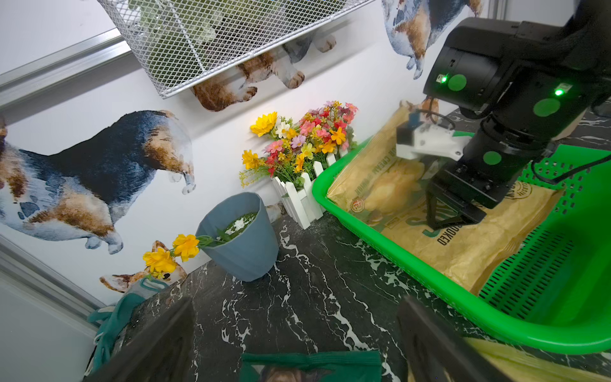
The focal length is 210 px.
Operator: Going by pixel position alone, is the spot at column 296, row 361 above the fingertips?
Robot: no
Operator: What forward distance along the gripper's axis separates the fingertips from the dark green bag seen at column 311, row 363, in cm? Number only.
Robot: 8.4
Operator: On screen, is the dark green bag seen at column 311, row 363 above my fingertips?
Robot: no
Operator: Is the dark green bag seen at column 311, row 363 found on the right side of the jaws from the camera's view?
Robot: yes
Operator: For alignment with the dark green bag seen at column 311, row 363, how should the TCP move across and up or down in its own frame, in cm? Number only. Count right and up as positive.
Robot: [1.5, -22.2]
